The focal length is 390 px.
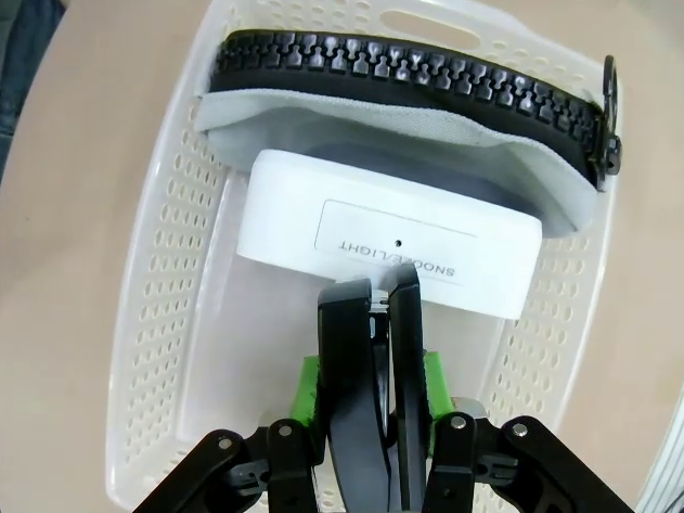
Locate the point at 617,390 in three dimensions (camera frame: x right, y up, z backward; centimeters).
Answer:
(21.1, -10.0, -23.5)

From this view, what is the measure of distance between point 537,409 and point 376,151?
0.501 feet

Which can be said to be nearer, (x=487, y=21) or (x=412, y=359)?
(x=412, y=359)

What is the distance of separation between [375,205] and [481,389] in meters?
0.15

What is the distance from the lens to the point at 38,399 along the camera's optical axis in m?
0.23

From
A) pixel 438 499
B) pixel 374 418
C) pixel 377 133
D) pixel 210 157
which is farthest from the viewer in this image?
pixel 210 157

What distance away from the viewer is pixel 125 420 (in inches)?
6.40

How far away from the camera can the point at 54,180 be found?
0.23 metres

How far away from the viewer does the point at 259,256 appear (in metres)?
0.16

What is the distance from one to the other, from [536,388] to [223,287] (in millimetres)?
188

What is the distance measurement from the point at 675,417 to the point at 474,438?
312 mm

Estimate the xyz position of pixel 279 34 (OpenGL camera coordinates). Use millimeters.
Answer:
(-25, 87, -135)

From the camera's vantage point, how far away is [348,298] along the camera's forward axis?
13.0 centimetres

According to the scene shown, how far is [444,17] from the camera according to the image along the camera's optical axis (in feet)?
0.55

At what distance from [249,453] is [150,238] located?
0.11 m

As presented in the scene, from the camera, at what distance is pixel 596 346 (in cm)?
23.6

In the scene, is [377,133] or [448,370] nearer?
[377,133]

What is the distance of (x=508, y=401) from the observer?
204mm

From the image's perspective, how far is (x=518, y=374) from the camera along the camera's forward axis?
0.663 feet

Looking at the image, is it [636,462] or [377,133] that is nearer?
[377,133]

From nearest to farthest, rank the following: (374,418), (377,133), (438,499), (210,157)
(438,499) → (374,418) → (377,133) → (210,157)

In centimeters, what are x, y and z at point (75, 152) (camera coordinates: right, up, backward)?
(-19.4, 7.8, -23.4)
